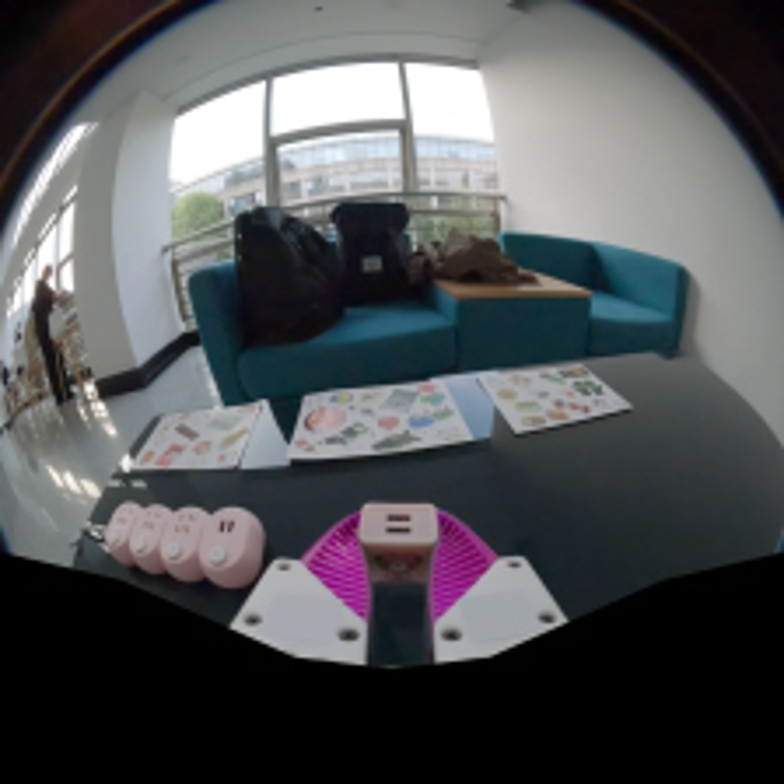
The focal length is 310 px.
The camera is 22 cm above the tabletop.
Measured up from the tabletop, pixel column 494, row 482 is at 0 cm.
